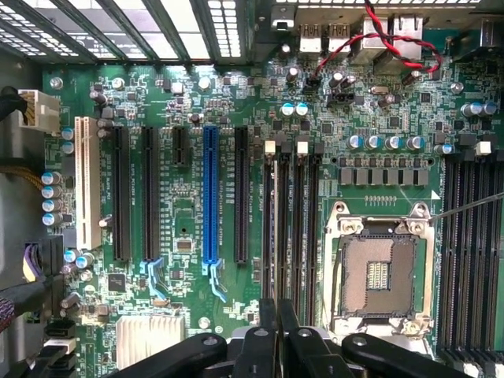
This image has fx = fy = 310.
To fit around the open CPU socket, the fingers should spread 5 cm.
